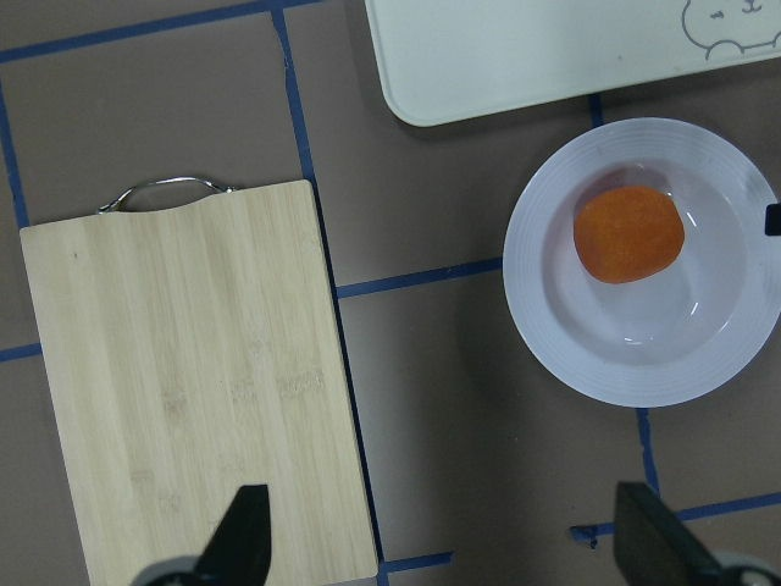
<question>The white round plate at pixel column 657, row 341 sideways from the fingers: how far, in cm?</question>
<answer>20.0 cm to the right to line up with the white round plate at pixel column 657, row 341.</answer>
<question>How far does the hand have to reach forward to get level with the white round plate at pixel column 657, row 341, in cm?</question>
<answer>30.4 cm forward.</answer>
